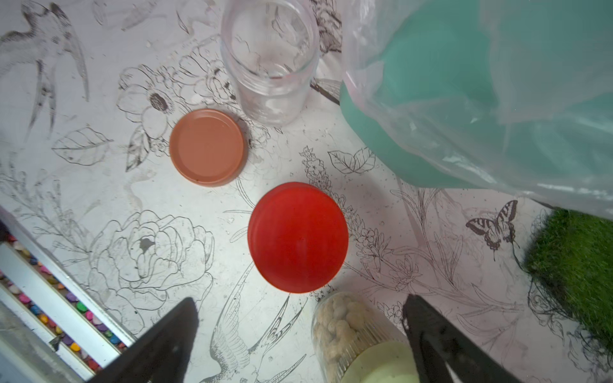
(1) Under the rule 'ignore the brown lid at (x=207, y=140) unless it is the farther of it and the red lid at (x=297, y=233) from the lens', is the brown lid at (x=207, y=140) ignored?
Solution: no
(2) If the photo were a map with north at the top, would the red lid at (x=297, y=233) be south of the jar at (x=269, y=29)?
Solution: yes
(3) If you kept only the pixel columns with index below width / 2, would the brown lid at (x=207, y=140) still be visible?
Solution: yes
